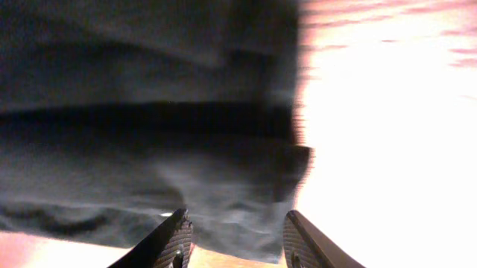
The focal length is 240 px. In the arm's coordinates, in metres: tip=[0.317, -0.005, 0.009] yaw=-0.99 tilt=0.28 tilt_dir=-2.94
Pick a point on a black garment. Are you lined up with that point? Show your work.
Black garment: pixel (147, 83)
Spot straight below the gripper: (238, 199)
Offset right in the image ≈ -0.030 m
Offset up in the image ≈ 0.051 m
Image right, in the arm's axes = (cos(yaw), sin(yaw)) = (cos(-0.99), sin(-0.99)) = (0.549, -0.836)
Image up, in the arm's axes = (-sin(yaw), cos(yaw)) = (0.836, 0.549)
Move = offset right · image right + offset up · image up = -0.030 · (0.549, -0.836) + 0.051 · (0.836, 0.549) = (0.026, 0.053) m
Goal = tip + move = (0.317, -0.005) + (0.026, 0.053) = (0.343, 0.048) m
Distance to move = √(0.026² + 0.053²) = 0.059 m
Lined up (within 0.02 m)? 0.059 ≥ 0.02, so no
